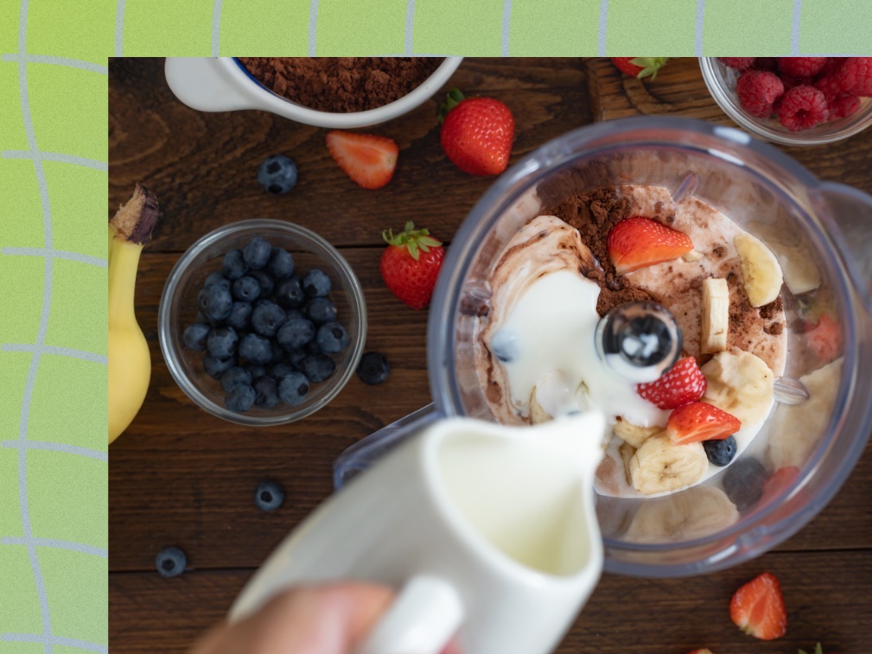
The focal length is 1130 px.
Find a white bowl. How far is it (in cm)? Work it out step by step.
Pixel: (253, 95)
Edge pixels: (166, 80), (429, 98)
Size in the image = √((429 - 166)² + (98 - 80)²) = 264 px
Physical size ≈ 11.7 cm
Distance from the camera = focal length × physical size / size in the image = 1130 × 11.7 / 264 = 50.1 cm
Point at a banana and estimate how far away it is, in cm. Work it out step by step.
Pixel: (123, 311)
Edge pixels: (114, 440), (136, 184)
Size in the image = √((136 - 114)² + (440 - 184)²) = 257 px
Physical size ≈ 11.5 cm
Distance from the camera = focal length × physical size / size in the image = 1130 × 11.5 / 257 = 50.6 cm
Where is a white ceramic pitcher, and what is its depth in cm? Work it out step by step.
Pixel: (460, 540)
Edge pixels: (238, 596), (593, 506)
Size in the image = √((593 - 238)² + (596 - 506)²) = 366 px
Physical size ≈ 11.8 cm
Distance from the camera = focal length × physical size / size in the image = 1130 × 11.8 / 366 = 36.4 cm
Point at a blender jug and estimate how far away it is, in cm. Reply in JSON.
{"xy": [812, 266], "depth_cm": 47.6}
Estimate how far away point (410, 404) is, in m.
0.519
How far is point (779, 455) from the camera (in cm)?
48.3
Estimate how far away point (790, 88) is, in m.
0.503
